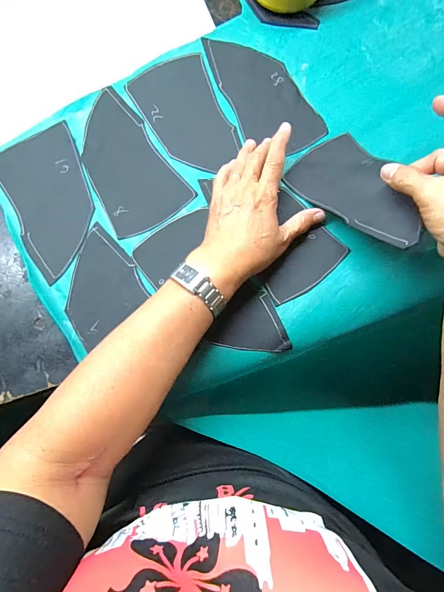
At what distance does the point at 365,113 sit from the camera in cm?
38.5

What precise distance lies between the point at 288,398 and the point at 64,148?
41.7 centimetres

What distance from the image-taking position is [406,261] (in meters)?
0.342

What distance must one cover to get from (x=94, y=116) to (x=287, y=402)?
1.412ft

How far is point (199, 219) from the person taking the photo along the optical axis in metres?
0.366

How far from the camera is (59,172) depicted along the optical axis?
14.34 inches

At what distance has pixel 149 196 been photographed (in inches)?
14.49

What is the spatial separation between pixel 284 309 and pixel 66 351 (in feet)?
0.757

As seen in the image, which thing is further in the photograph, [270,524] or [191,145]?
[191,145]

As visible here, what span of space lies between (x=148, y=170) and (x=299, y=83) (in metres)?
0.206

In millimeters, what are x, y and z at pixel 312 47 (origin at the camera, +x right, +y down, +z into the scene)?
(110, -300, 400)

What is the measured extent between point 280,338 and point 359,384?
204 millimetres

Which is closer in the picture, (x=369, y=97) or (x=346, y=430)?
(x=369, y=97)

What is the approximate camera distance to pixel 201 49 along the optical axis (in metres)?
0.388

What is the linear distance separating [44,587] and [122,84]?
0.450 m

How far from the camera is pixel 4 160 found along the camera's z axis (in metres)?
0.365

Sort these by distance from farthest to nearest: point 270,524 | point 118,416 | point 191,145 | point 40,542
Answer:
point 191,145 → point 118,416 → point 270,524 → point 40,542

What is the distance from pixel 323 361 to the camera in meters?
0.461

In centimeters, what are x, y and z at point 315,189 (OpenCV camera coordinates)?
(10.1, -11.6, 35.7)

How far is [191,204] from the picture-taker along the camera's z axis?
14.38 inches

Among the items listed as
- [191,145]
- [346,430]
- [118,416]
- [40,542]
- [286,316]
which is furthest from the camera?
[346,430]

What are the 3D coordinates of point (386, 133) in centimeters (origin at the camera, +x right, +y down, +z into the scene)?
(18.8, -18.7, 37.8)

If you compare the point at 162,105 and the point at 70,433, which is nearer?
the point at 70,433
